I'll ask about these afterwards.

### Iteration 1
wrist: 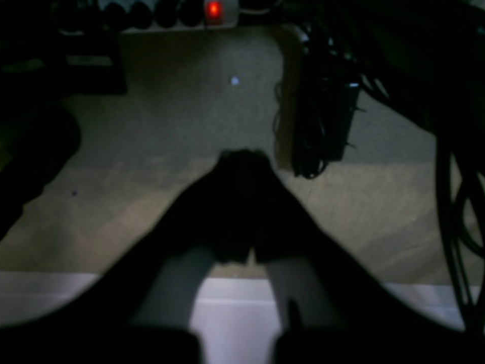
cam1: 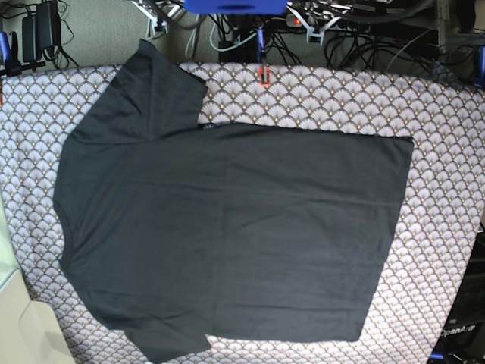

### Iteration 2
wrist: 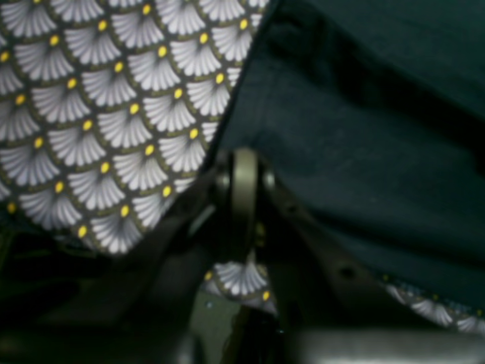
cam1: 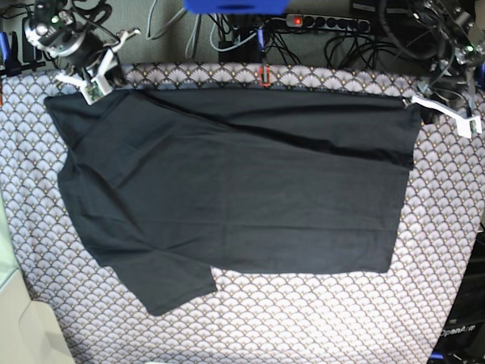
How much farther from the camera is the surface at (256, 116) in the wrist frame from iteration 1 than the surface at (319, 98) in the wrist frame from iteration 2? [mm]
514 millimetres
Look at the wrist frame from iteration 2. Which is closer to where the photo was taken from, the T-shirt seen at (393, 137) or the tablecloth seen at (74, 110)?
the tablecloth
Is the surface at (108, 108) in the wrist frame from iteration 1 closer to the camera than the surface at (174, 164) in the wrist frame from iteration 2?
no
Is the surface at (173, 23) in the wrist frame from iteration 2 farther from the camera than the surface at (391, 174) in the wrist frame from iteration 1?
no
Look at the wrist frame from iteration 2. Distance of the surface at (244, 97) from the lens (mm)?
176 millimetres
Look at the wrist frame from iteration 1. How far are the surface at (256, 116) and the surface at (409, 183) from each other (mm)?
526 millimetres
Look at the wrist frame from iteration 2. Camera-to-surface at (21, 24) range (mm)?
154 millimetres
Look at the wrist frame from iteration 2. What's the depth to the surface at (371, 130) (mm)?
189 millimetres
